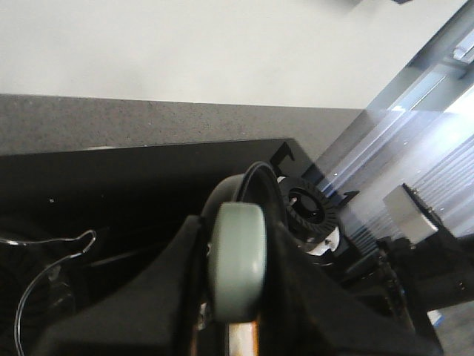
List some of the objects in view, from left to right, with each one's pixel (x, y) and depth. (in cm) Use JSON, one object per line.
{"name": "pale green object", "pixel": [237, 265], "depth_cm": 9.4}
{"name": "black round wheel", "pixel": [312, 217], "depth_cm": 56.9}

